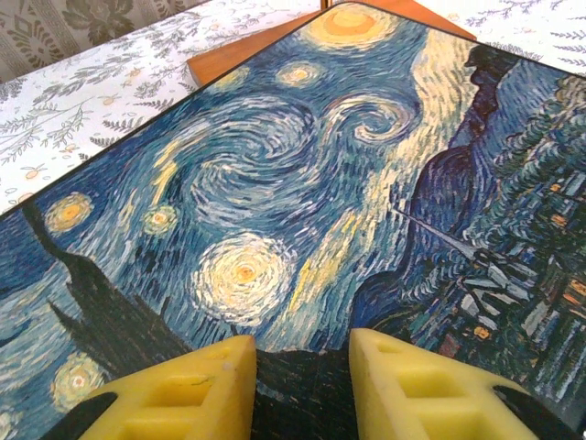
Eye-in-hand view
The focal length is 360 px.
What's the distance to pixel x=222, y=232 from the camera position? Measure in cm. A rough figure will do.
12 cm.
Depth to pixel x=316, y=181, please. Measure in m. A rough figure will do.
0.13 m.
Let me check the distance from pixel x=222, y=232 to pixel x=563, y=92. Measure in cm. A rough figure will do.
14 cm.
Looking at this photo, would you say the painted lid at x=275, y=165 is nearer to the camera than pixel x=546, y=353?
No.
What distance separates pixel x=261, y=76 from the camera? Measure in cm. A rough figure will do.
16 cm.
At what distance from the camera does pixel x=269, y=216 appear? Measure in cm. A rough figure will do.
12 cm.
